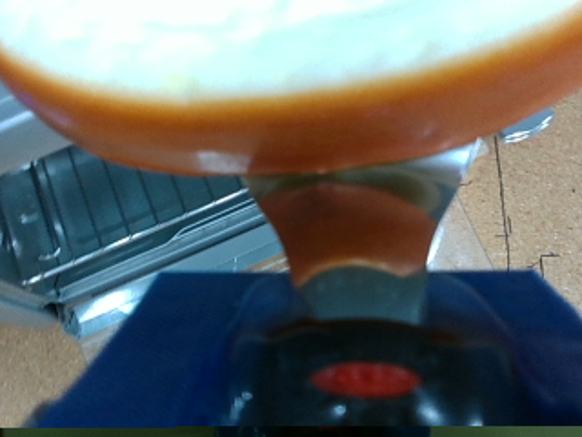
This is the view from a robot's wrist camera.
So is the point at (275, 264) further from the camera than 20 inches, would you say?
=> No
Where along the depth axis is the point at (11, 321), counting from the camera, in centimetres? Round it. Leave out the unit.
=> 35
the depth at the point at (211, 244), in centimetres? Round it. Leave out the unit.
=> 38
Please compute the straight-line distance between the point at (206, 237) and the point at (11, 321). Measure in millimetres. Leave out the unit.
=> 131
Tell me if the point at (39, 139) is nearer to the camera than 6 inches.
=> No
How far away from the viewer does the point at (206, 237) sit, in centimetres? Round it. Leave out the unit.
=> 38
